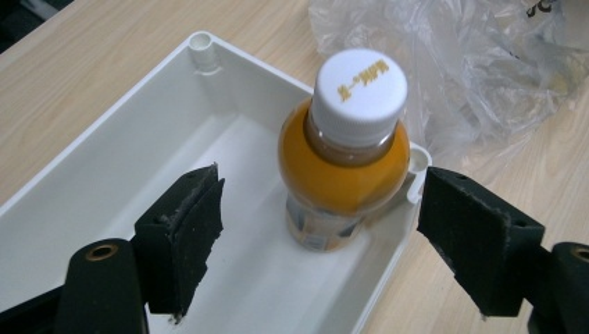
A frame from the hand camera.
Which side edge of the image is the plastic bag located at column 492, row 54 not close to, left or right? Answer: Left.
From the middle of the image, which direction, left or right, should a sideways sweep go so that it reaches the border having never met the plastic bag located at column 492, row 54? Answer: Left.
In a coordinate system for this image where y increases upward, would the white cap located at column 360, row 84 get a higher y value than the bottle located at column 342, row 141? Answer: Yes.
